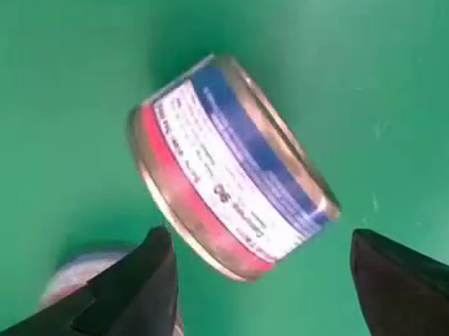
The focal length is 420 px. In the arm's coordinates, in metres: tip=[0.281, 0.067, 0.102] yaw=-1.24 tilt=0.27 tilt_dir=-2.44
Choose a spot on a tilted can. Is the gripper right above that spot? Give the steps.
Tilted can: at (232, 166)
Spot straight below the gripper: (260, 209)
Error right in the picture ≈ -0.007 m
Error up in the picture ≈ 0.012 m
Picture right, in the arm's axes = (cos(yaw), sin(yaw)) = (cos(-1.24), sin(-1.24)) = (0.325, -0.946)
Picture up, in the arm's axes = (-sin(yaw), cos(yaw)) = (0.946, 0.325)
Move = error right × picture right + error up × picture up = -0.007 × (0.325, -0.946) + 0.012 × (0.946, 0.325) = (0.009, 0.011) m
New position = tip + move = (0.281, 0.067) + (0.009, 0.011) = (0.290, 0.078) m
Distance to move = √(0.009² + 0.011²) = 0.014 m
Lined up (within 0.02 m)? 0.014 < 0.02, so yes
